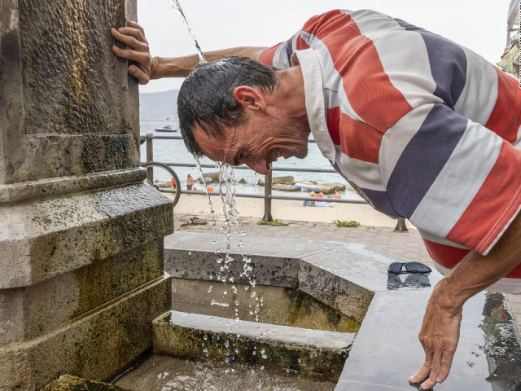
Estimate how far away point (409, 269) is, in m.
2.658
